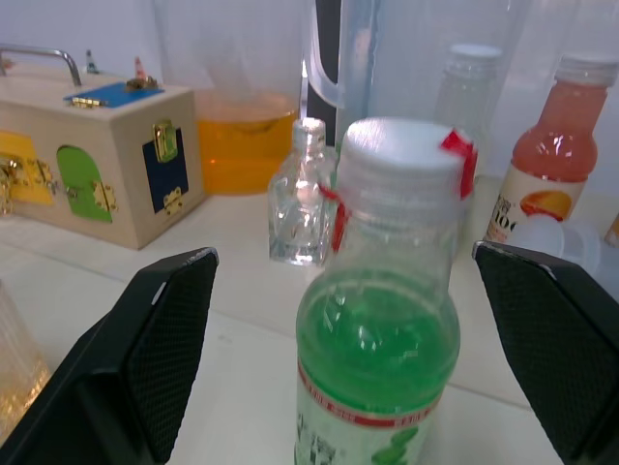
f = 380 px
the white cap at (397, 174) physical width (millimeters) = 33
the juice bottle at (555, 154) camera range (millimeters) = 303
